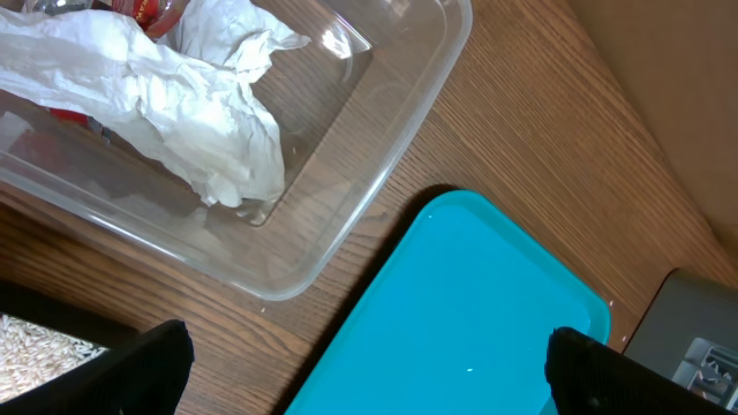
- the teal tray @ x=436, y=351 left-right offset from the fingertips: 6.3 centimetres to the right
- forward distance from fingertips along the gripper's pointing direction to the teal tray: 18.3 centimetres
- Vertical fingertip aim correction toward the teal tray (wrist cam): down
